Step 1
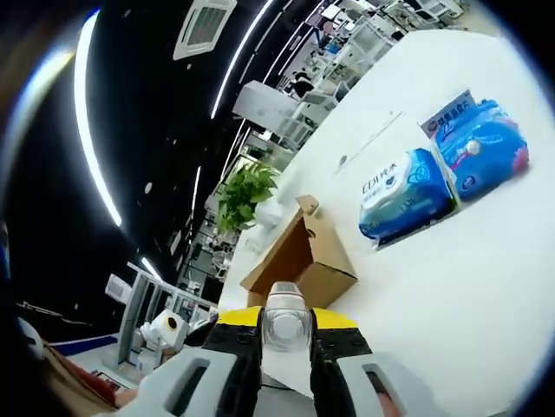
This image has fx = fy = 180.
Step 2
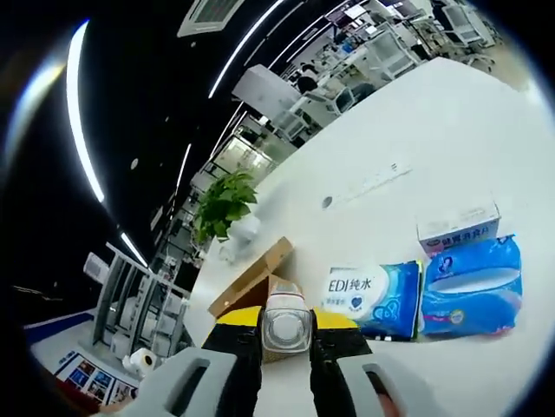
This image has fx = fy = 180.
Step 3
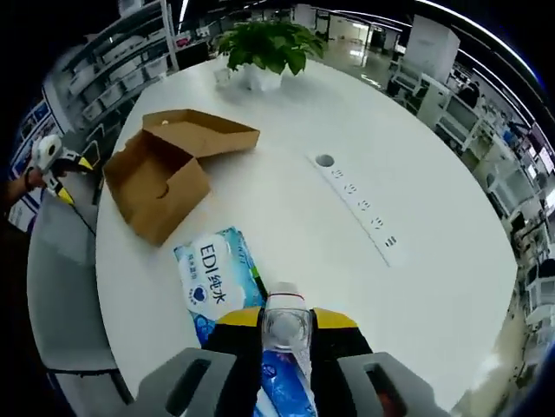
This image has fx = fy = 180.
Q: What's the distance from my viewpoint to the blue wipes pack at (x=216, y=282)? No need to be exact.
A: 19 cm.
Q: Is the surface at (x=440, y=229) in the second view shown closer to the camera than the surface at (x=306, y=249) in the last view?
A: Yep.
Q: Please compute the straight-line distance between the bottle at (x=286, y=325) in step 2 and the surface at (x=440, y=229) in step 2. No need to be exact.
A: 20 cm.
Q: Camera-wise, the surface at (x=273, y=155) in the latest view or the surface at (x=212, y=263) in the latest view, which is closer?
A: The surface at (x=212, y=263) in the latest view.
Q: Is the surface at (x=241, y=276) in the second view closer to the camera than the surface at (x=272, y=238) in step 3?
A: Nope.
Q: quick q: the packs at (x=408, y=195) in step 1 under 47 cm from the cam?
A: Yep.
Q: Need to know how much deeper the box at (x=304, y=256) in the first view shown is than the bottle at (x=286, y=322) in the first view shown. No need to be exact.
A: 36 cm.
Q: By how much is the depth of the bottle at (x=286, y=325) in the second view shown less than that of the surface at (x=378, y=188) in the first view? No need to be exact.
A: 14 cm.
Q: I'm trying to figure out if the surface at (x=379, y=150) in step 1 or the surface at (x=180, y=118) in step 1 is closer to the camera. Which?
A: The surface at (x=379, y=150) in step 1.
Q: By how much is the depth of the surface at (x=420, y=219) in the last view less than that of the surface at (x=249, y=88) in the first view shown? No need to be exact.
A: 388 cm.
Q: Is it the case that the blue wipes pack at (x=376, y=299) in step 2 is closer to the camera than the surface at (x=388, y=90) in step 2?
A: Yep.
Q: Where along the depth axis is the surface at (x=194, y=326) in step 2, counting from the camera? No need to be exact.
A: 93 cm.
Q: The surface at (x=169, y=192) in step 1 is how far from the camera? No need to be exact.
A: 363 cm.
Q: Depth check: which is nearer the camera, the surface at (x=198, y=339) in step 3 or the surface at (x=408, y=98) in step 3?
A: The surface at (x=198, y=339) in step 3.
